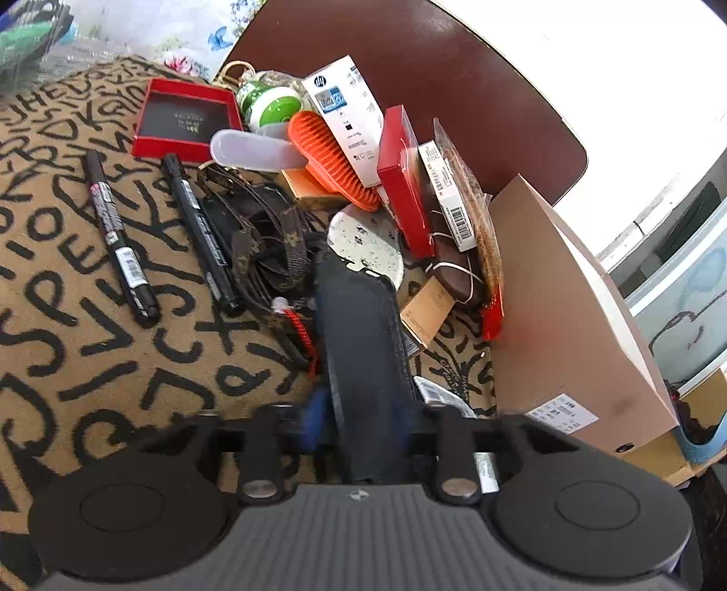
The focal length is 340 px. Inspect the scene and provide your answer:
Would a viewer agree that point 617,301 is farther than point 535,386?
Yes

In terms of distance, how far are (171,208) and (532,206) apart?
33.3 cm

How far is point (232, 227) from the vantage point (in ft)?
0.623

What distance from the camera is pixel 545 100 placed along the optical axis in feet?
1.059

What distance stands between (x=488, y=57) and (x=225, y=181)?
1.114ft

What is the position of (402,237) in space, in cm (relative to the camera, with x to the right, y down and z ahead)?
(4.2, -6.9, 31.2)

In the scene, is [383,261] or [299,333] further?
[383,261]

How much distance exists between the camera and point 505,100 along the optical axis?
332mm

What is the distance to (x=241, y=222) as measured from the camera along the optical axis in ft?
0.612

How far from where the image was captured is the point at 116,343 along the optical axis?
0.400ft

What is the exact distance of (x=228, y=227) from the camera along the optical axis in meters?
0.189

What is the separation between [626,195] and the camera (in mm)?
427

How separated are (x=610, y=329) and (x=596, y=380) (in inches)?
1.48

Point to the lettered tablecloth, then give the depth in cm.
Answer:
(91,318), 11.9 cm

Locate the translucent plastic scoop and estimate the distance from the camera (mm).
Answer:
(255,150), 214 mm

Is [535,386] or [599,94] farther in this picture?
[599,94]

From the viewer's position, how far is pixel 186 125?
23.6cm

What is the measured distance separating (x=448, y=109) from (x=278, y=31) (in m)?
0.228

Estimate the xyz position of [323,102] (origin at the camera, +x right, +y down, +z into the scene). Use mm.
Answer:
(-27, -164, 230)
